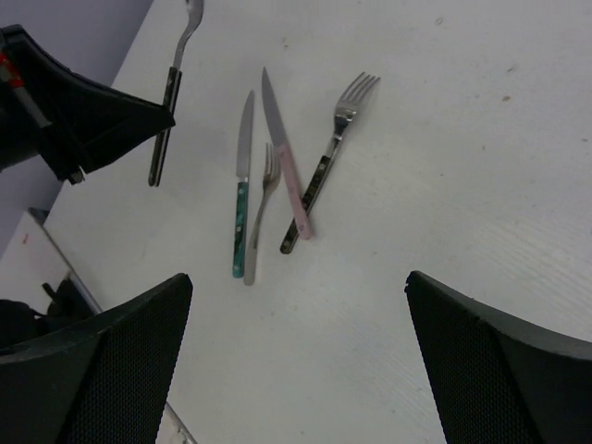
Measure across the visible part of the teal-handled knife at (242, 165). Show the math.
Actual size ~ 22.9 cm
Edges: (236, 277), (247, 96)
Size in the image = sqrt((247 - 236)**2 + (277 - 96)**2) = 181 px
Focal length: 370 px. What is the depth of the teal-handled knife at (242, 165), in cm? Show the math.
Depth = focal length * actual size / size in the image = 370 * 22.9 / 181 = 46.8 cm
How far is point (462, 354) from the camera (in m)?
0.10
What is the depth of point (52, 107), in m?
0.25
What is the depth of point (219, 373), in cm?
42.6
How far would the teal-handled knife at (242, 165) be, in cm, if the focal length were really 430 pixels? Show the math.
Depth = focal length * actual size / size in the image = 430 * 22.9 / 181 = 54.4 cm
